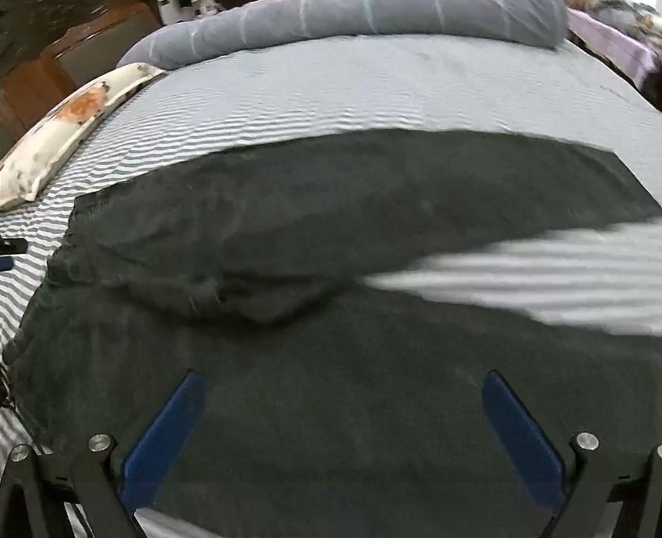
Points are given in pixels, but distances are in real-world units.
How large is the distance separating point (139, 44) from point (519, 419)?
1397mm

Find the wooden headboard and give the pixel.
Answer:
[20, 58]

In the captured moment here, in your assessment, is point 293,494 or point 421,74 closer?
point 293,494

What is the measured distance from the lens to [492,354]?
0.692 feet

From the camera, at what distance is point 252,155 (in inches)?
15.80

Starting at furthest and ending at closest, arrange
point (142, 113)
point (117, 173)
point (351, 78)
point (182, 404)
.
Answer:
point (142, 113), point (351, 78), point (117, 173), point (182, 404)

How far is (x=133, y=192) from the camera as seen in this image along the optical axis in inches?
15.69

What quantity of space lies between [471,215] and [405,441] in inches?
8.19

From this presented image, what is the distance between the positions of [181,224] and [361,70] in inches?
18.21

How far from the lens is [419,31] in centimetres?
73.8

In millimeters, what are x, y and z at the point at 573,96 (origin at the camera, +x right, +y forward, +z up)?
(474, 461, 344)

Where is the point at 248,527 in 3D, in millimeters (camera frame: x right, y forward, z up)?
(-59, 174, -178)

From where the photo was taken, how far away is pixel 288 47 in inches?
30.19

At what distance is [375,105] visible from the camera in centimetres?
45.4

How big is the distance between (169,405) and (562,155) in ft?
1.529

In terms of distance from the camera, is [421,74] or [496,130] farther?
[421,74]

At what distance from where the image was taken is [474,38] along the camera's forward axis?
2.309 ft

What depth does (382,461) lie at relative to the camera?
0.611 feet
